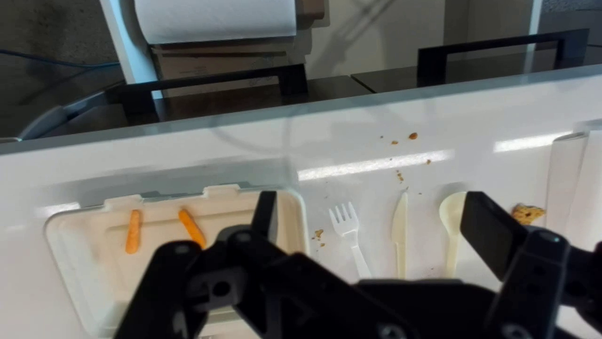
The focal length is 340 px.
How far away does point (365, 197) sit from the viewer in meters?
0.354

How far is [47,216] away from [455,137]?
1.304 ft

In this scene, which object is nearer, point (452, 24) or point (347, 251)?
point (347, 251)

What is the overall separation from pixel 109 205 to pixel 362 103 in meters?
0.242

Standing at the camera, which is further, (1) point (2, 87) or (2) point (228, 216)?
(1) point (2, 87)

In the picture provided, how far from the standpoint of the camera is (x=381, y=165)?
0.341 m

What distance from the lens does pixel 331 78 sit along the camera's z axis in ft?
1.562

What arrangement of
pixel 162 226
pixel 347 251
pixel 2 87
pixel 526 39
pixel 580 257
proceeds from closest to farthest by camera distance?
pixel 580 257 → pixel 162 226 → pixel 347 251 → pixel 526 39 → pixel 2 87

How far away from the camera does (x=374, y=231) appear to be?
0.372 m

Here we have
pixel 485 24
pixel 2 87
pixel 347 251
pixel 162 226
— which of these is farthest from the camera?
pixel 2 87

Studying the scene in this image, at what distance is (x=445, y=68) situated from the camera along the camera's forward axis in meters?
0.425

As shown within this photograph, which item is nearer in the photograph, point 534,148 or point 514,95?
point 514,95

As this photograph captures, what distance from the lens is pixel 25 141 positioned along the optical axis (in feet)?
1.056

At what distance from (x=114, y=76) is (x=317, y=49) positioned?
2.219ft

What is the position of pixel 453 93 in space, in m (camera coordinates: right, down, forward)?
(0.140, -0.072, 0.322)

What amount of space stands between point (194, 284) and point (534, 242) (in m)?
0.107

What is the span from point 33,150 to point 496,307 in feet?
1.197

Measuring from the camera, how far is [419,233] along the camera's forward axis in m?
0.380

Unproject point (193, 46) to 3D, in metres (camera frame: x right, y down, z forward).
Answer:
(-0.187, -0.210, 0.586)

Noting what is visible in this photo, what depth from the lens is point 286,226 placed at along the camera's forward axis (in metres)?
0.348

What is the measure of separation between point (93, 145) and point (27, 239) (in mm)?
124

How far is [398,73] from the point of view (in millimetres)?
461

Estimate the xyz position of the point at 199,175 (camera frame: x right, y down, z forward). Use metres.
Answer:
(-0.098, 0.005, 0.325)
